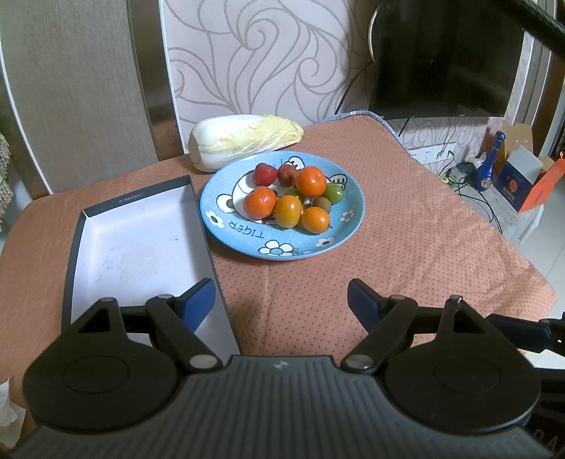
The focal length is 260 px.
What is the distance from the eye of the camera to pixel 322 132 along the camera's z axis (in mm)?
498

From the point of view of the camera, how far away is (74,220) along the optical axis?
0.328 meters

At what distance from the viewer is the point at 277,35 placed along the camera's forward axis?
0.452 m

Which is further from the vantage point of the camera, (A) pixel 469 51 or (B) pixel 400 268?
(A) pixel 469 51

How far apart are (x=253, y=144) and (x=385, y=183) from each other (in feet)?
0.694

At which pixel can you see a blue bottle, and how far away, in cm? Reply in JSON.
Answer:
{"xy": [489, 166], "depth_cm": 89.1}

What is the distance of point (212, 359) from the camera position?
0.062 metres

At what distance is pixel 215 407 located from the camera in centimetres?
4.5

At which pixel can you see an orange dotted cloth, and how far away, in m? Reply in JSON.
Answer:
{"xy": [406, 230], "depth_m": 0.315}

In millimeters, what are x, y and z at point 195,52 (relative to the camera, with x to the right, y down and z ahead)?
(-169, -331, 416)

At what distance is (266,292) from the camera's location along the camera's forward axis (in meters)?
0.255

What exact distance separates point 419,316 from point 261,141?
0.362 metres

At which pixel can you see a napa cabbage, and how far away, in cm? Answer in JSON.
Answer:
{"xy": [244, 139], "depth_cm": 37.8}

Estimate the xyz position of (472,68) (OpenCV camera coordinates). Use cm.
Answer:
(61.3, -49.8, 57.4)

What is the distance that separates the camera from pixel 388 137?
1.691ft

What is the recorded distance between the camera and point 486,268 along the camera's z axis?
26.5 cm

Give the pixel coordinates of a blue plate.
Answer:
[247,244]

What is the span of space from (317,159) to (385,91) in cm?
34.2

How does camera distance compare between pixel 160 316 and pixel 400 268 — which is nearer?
pixel 160 316

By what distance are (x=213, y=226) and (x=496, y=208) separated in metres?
1.191

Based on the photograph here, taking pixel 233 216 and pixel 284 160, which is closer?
pixel 233 216
